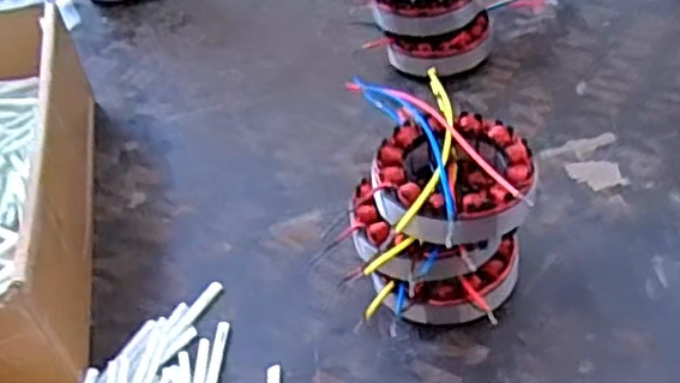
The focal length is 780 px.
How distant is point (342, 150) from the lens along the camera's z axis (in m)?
0.59

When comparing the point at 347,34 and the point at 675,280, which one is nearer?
the point at 675,280

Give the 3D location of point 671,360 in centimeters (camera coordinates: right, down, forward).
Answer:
(18.3, 9.3, 40.9)

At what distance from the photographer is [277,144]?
609mm

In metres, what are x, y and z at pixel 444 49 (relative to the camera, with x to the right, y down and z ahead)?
(0.083, -0.110, 0.621)

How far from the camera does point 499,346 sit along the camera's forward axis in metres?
0.43

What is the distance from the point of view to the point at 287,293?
0.49 m

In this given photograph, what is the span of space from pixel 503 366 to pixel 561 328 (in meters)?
0.04

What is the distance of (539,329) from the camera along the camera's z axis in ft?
1.44

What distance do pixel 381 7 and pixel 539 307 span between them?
28.8cm

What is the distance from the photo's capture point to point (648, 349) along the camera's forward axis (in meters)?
0.42

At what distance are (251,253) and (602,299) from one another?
0.23 m

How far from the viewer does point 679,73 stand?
596 millimetres

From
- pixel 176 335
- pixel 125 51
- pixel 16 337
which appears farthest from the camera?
pixel 125 51

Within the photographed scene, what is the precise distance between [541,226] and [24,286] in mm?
303

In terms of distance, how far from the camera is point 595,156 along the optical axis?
1.779 feet

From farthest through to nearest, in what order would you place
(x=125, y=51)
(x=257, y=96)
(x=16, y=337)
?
1. (x=125, y=51)
2. (x=257, y=96)
3. (x=16, y=337)

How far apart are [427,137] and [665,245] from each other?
0.17 m

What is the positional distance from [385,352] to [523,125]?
223mm

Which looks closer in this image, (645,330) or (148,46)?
(645,330)

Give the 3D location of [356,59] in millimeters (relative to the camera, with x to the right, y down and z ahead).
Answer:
(16, -109, 667)

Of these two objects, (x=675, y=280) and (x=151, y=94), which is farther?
(x=151, y=94)

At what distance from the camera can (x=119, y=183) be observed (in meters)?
0.59
